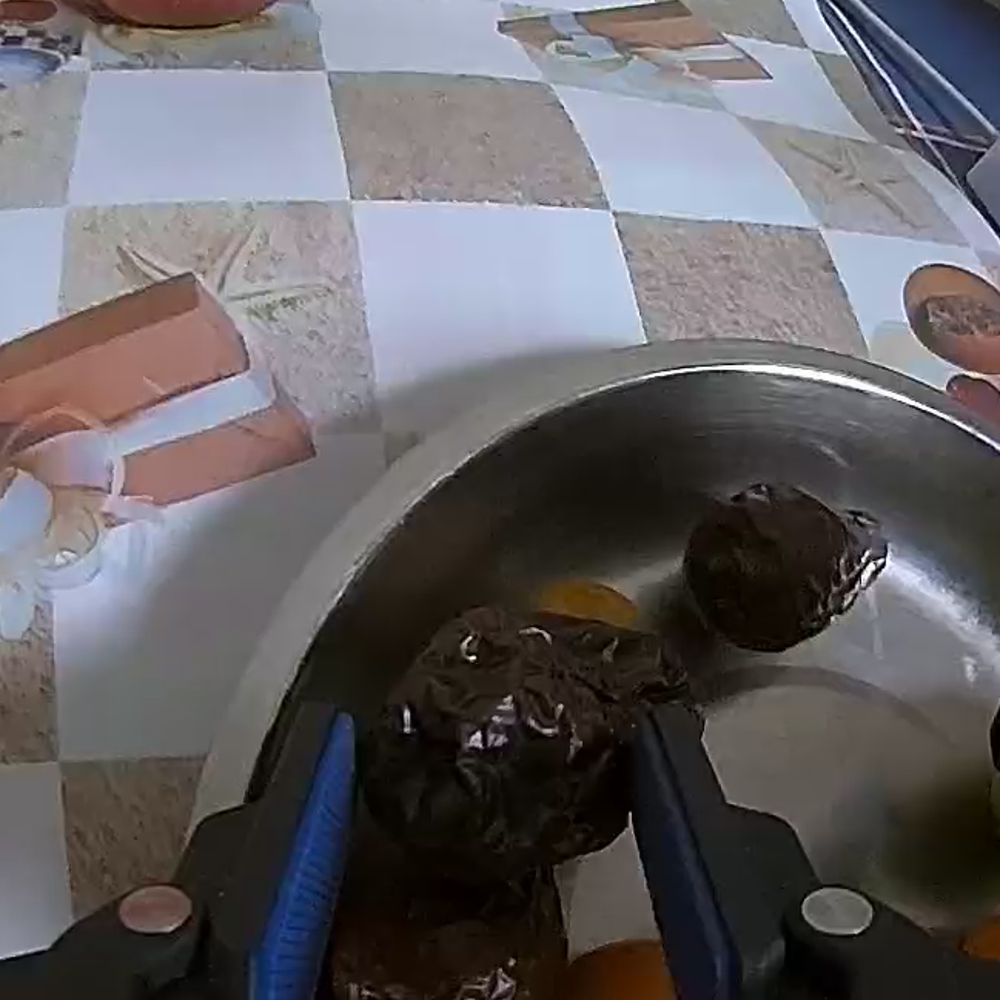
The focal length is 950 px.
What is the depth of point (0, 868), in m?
0.133
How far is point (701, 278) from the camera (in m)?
0.231
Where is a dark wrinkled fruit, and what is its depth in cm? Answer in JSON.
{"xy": [777, 563], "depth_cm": 16.6}
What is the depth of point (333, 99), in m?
0.237
